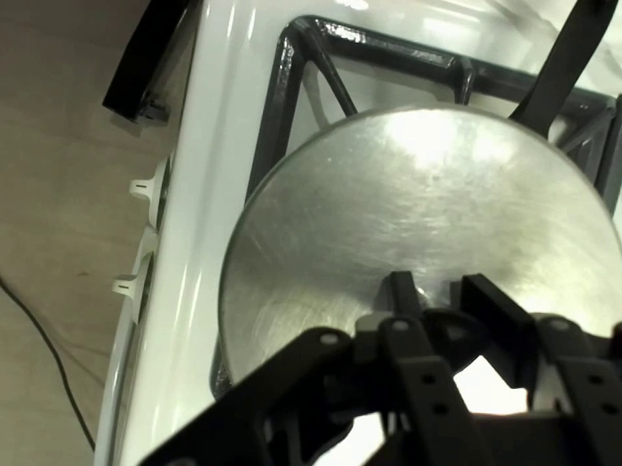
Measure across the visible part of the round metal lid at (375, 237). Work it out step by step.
Real size ≈ 13.5 cm
Edge pixels: (226, 256), (606, 209)
Apparent size = √((606 - 226)² + (256 - 209)²) = 383 px
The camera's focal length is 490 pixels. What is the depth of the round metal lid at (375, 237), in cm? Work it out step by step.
Distance from the camera = focal length × real size / apparent size = 490 × 13.5 / 383 = 17.3 cm
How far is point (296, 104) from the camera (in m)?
0.319
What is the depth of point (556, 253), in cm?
17.5
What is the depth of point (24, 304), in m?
1.226
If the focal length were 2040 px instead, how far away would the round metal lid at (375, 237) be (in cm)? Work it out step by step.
Distance from the camera = focal length × real size / apparent size = 2040 × 13.5 / 383 = 71.9 cm
